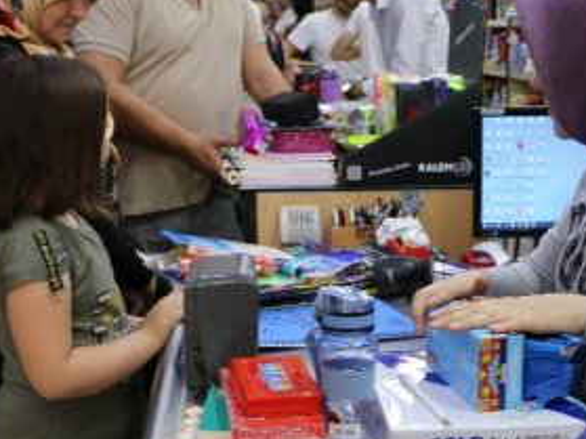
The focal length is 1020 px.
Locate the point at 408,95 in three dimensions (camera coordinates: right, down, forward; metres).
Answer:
(0.30, -0.32, 2.64)

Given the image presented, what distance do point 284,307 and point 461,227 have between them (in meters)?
0.70

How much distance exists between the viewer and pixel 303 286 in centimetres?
196

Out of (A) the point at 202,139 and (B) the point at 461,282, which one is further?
(A) the point at 202,139

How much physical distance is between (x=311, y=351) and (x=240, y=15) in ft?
5.47

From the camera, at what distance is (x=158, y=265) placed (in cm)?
225

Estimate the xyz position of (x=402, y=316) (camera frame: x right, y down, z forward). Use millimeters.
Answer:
(197, 173, 1860)

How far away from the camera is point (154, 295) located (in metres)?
2.04

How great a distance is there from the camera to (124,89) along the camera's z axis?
260 cm

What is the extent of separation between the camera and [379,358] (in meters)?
1.49

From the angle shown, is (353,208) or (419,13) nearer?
(353,208)

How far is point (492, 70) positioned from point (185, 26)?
13.4ft

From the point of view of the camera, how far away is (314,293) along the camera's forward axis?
1.95m

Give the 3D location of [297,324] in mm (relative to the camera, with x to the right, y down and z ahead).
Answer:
(7, 181, 1790)

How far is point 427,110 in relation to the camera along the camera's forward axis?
8.37ft

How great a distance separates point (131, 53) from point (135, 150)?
0.87 ft

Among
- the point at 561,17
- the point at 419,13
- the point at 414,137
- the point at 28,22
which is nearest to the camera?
the point at 561,17

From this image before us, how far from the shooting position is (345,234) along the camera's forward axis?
7.81ft

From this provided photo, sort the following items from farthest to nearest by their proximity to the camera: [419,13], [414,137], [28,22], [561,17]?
[419,13]
[414,137]
[28,22]
[561,17]

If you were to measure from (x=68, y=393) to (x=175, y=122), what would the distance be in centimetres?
124

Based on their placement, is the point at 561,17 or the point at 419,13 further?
the point at 419,13

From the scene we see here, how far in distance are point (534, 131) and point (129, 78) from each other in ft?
3.70

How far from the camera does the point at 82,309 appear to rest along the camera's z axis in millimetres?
1694
